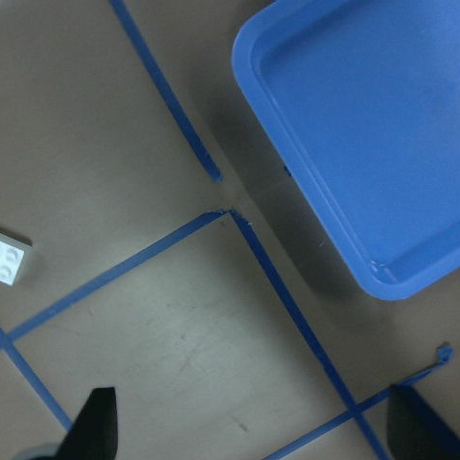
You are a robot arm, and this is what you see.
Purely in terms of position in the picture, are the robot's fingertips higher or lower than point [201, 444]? higher
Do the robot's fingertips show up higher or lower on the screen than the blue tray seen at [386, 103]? lower
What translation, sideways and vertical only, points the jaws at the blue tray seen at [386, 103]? 0.122 m right; 0.140 m up
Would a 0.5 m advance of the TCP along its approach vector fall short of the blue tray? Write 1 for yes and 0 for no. 0
